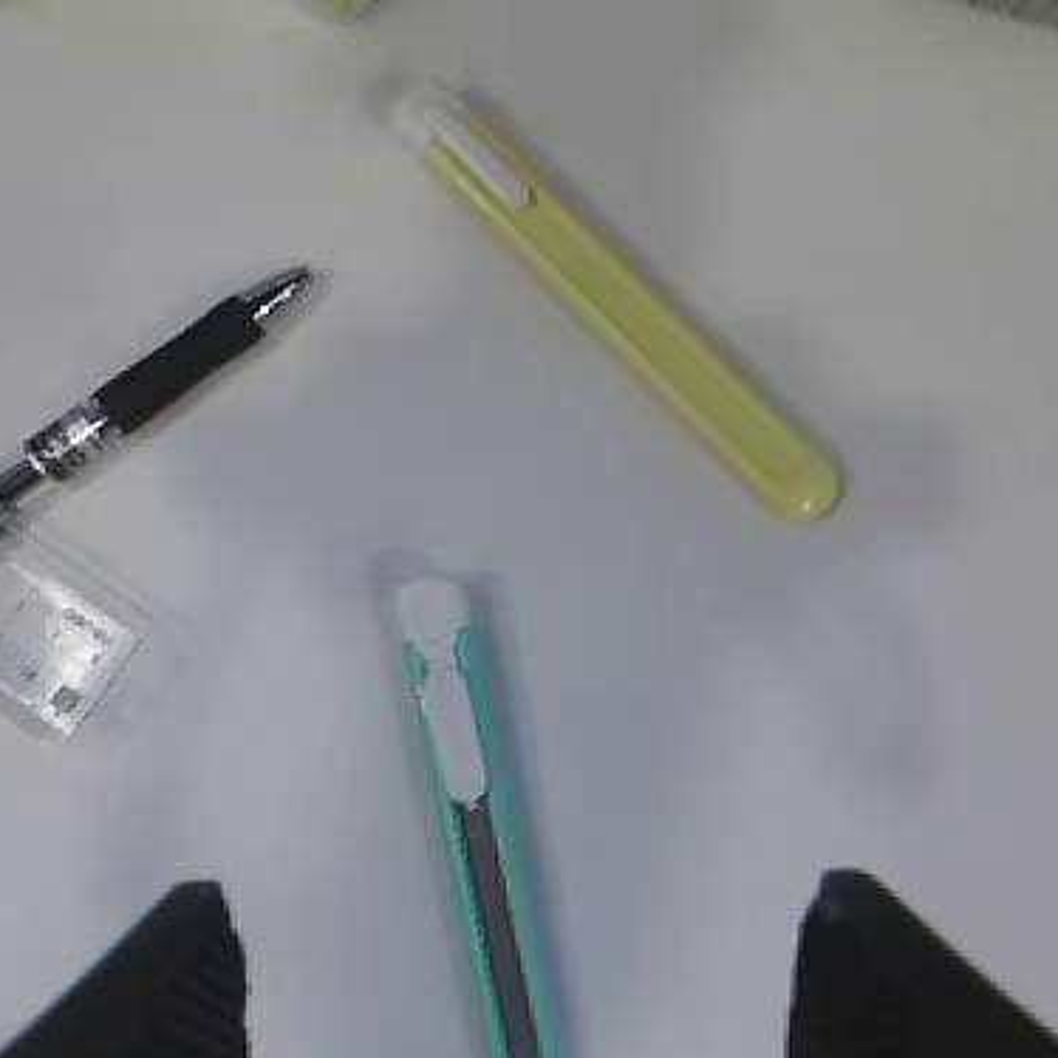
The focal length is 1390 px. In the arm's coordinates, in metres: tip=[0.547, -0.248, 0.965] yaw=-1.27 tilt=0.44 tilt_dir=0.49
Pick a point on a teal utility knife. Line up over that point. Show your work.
Teal utility knife: pixel (442, 649)
Going straight down, the gripper lands at: (562, 744)
Offset right in the picture ≈ -0.025 m
Offset up in the picture ≈ 0.021 m
Picture right, in the arm's axes = (cos(yaw), sin(yaw)) = (cos(-1.27), sin(-1.27)) = (0.296, -0.955)
Picture up, in the arm's axes = (-sin(yaw), cos(yaw)) = (0.955, 0.296)
Move = offset right × picture right + offset up × picture up = -0.025 × (0.296, -0.955) + 0.021 × (0.955, 0.296) = (0.013, 0.030) m
Target = tip + move = (0.547, -0.248) + (0.013, 0.030) = (0.560, -0.218) m
Distance to move = √(0.013² + 0.030²) = 0.033 m
Lined up before the move (within 0.02 m)? 0.033 ≥ 0.02, so no
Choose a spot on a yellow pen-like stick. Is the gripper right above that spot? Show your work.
Yellow pen-like stick: pixel (787, 468)
Going straight down, the gripper lands at: (562, 744)
Offset right in the picture ≈ 0.049 m
Offset up in the picture ≈ 0.059 m
Picture right, in the arm's axes = (cos(yaw), sin(yaw)) = (cos(-1.27), sin(-1.27)) = (0.296, -0.955)
Picture up, in the arm's axes = (-sin(yaw), cos(yaw)) = (0.955, 0.296)
Move = offset right × picture right + offset up × picture up = 0.049 × (0.296, -0.955) + 0.059 × (0.955, 0.296) = (0.071, -0.029) m
Target = tip + move = (0.547, -0.248) + (0.071, -0.029) = (0.618, -0.277) m
Distance to move = √(0.071² + (-0.029)²) = 0.077 m
Lined up (within 0.02 m)? 0.077 ≥ 0.02, so no
